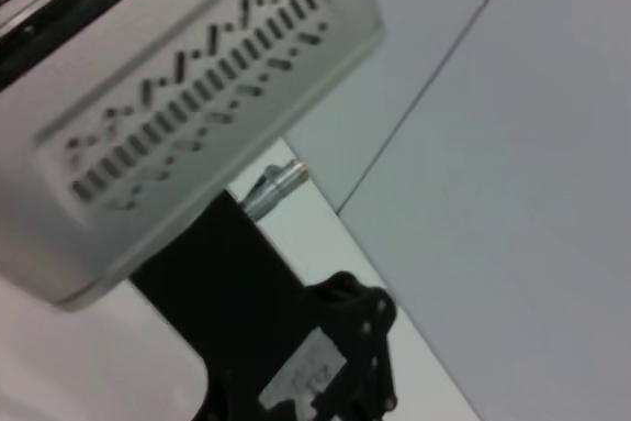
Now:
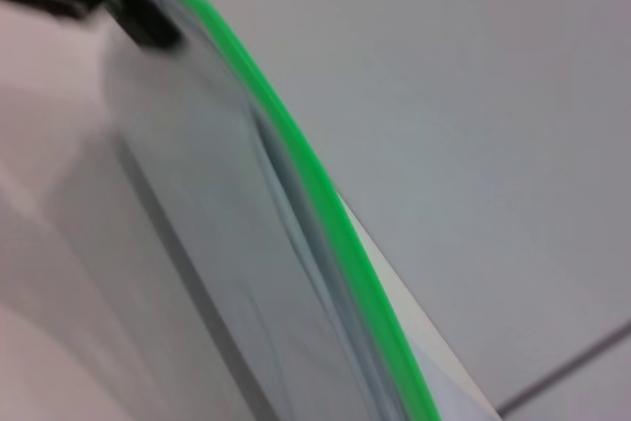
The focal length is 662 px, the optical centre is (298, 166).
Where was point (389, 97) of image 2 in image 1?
[536, 344]
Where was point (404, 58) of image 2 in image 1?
[550, 309]
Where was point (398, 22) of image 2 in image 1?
[542, 275]
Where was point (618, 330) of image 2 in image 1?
out of view
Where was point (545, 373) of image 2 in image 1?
out of view
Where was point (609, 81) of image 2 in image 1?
out of view
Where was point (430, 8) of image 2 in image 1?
[573, 266]
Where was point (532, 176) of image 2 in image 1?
out of view
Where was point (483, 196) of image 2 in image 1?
out of view
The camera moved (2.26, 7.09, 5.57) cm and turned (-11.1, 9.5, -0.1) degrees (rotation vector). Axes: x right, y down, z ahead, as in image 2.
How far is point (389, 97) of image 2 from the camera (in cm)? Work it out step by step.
Same point in image 1: (536, 344)
Lens distortion: small
Without the rotation = (536, 344) rotated by (11.1, -9.5, 0.1) degrees = (412, 207)
Shift in y = 207 − 97 = 110 px
Pixels from centre = 207 − 166 = 41 px
Depth = (focal length × move down − pixels from centre × move ahead) / shift = (662 × 7.09 − 41 × 5.57) / 110 = (4693.58 − 228.37) / 110 = 4465.21 / 110 = 40.6 cm
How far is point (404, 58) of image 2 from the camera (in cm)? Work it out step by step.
Same point in image 1: (550, 309)
Lens distortion: small
Without the rotation = (550, 309) rotated by (11.1, -9.5, 0.1) degrees = (426, 175)
Shift in y = 175 − 58 = 117 px
Pixels from centre = 175 − 166 = 9 px
Depth = (focal length × move down − pixels from centre × move ahead) / shift = (662 × 7.09 − 9 × 5.57) / 117 = (4693.58 − 50.13) / 117 = 4643.45 / 117 = 39.7 cm
